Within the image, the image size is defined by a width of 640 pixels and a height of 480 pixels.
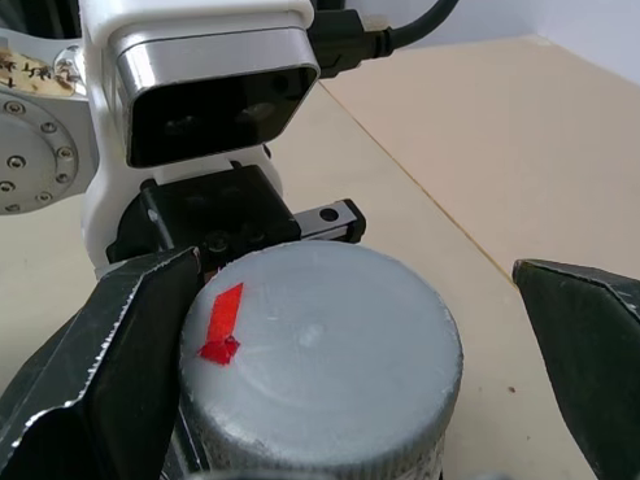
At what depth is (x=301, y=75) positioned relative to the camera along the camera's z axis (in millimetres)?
109

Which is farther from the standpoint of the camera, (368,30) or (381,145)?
(381,145)

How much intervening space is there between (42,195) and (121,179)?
0.069 metres

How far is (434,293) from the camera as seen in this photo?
9.2cm

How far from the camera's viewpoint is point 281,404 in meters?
0.074

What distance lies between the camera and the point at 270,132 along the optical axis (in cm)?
13.2

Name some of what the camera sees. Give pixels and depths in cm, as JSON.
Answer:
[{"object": "lid", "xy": [320, 356], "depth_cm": 8.1}]

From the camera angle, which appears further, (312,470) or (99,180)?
(99,180)

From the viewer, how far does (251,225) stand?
0.473 feet

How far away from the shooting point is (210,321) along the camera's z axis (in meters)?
0.082

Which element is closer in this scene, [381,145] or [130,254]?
[130,254]

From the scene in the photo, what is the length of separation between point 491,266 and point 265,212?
26.7 cm

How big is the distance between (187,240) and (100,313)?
0.068 metres

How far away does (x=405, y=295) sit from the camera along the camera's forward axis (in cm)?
9.1

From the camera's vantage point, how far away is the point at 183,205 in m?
0.140

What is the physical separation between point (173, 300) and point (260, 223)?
0.212 feet

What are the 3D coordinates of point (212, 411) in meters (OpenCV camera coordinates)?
(-0.015, 0.025, 0.074)

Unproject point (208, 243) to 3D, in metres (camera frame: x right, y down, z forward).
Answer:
(-0.029, 0.001, 0.136)
